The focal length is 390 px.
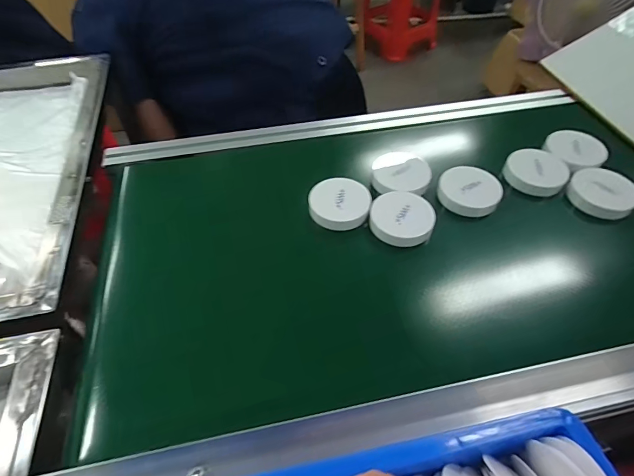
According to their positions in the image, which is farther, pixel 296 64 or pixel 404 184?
pixel 296 64

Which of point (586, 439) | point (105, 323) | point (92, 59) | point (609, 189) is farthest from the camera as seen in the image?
point (92, 59)

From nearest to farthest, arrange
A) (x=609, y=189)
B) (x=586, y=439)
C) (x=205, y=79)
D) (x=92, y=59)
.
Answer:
1. (x=586, y=439)
2. (x=609, y=189)
3. (x=92, y=59)
4. (x=205, y=79)

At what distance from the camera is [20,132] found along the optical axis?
0.677 metres

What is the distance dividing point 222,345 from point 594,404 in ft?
1.385

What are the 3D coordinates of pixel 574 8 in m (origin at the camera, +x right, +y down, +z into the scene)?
(0.564, -0.502, 0.855)

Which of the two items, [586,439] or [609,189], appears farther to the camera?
[609,189]

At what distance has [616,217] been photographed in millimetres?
482

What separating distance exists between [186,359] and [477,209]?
1.330 feet

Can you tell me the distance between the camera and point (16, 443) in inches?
13.31

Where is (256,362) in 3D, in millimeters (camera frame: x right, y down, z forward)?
(-73, 150, 468)

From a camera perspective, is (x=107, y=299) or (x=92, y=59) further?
(x=92, y=59)

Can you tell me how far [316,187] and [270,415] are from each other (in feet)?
0.919

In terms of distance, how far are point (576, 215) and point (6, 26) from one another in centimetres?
136.7

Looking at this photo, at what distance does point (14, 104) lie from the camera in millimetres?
738

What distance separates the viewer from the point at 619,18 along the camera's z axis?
0.696m

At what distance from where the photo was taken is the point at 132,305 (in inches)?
17.94

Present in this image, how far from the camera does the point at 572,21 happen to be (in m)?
0.870

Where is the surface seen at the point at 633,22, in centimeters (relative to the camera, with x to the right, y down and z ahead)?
(53.6, -36.5, 66.1)

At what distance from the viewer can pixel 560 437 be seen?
1.064 ft

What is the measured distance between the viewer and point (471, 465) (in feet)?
1.091

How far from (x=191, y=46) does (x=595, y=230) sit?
2.671 ft

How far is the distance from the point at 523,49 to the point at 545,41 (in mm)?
44
